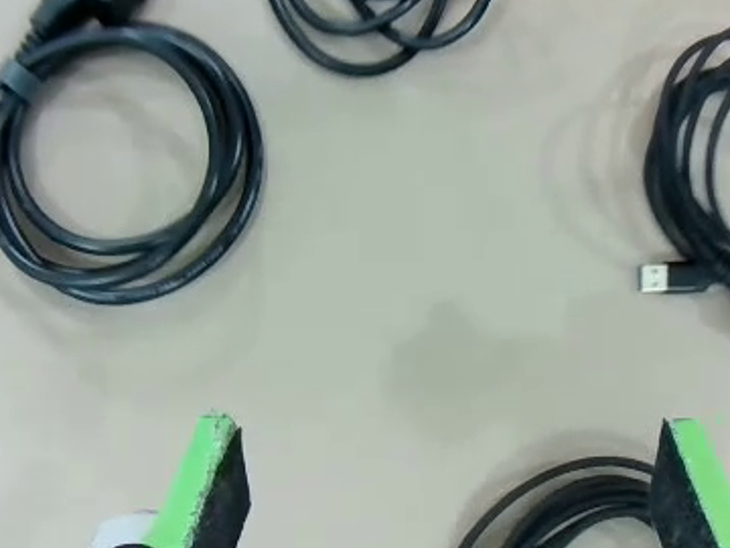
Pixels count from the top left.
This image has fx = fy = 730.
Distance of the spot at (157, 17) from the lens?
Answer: 0.319 m
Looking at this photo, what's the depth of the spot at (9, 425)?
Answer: 0.297 m
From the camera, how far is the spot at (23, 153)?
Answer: 0.308 m
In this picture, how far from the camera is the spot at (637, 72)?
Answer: 0.337 m
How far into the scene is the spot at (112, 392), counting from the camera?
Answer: 0.303 m
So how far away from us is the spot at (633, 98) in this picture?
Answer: 0.335 m
